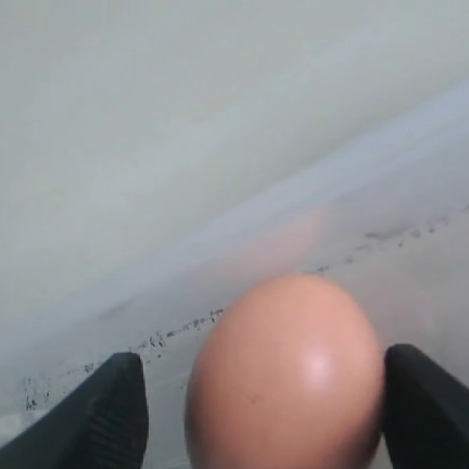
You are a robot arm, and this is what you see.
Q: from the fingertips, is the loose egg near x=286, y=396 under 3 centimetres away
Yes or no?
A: yes
